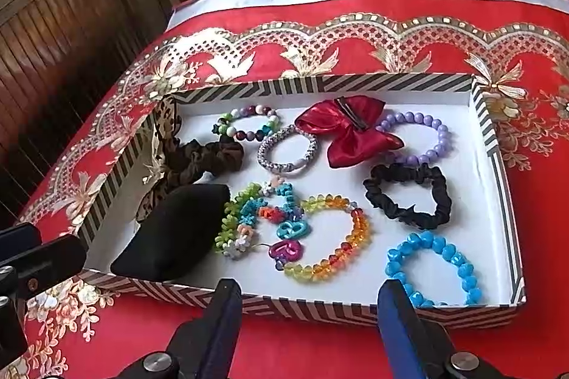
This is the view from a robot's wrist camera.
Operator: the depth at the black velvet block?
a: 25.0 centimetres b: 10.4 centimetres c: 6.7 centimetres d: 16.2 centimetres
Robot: a: 25.0 centimetres
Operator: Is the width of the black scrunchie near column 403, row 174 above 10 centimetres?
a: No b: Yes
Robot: a: No
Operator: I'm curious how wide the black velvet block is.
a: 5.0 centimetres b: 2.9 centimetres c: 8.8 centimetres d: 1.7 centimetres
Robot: a: 5.0 centimetres
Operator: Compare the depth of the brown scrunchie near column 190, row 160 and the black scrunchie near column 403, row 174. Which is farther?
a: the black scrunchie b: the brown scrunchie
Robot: b: the brown scrunchie
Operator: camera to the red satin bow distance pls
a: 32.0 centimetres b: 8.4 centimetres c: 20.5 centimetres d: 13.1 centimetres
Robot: a: 32.0 centimetres
